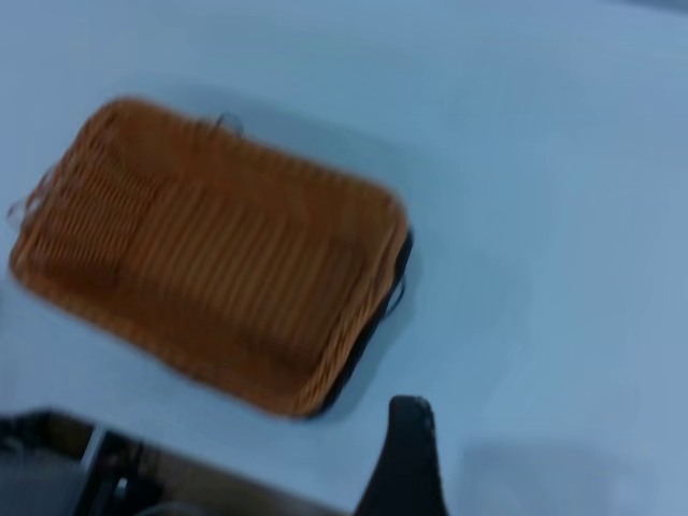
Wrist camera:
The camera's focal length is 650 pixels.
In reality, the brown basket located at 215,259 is 18 centimetres wide.
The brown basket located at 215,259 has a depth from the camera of 61 centimetres.
